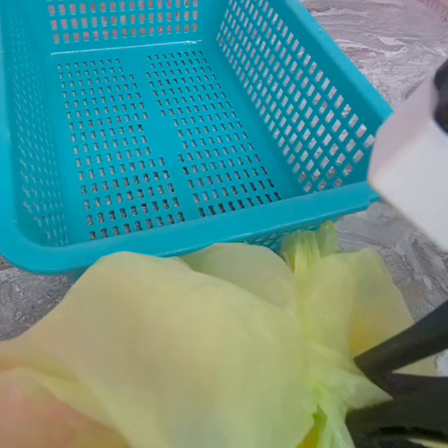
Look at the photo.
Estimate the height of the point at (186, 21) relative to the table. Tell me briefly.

Its height is 25 millimeters.

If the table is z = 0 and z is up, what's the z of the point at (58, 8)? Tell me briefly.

Its height is 47 millimeters.

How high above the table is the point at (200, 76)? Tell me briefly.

Its height is 0 millimeters.

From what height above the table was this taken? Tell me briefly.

It's 276 millimeters up.

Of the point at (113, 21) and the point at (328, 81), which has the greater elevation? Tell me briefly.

It's the point at (328, 81).

